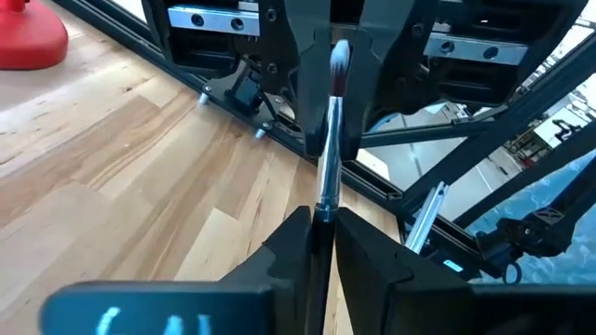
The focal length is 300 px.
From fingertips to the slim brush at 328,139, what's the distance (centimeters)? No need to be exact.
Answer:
Approximately 3 centimeters.
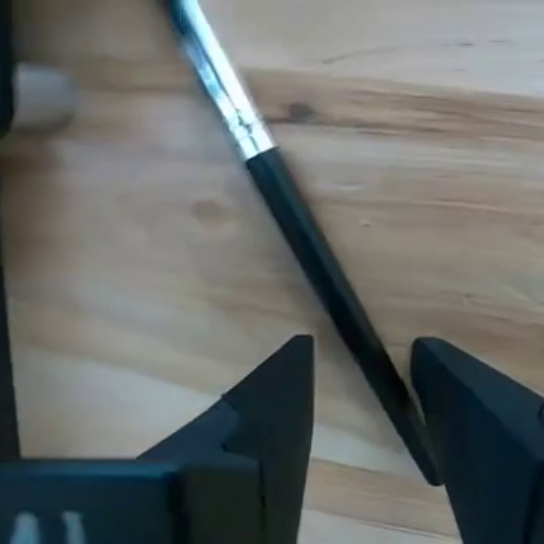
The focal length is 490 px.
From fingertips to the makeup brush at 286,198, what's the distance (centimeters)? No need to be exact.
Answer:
Approximately 4 centimeters.
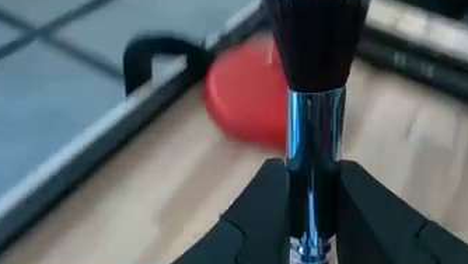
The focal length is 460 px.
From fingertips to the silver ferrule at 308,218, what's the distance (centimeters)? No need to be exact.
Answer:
Approximately 1 centimeter.
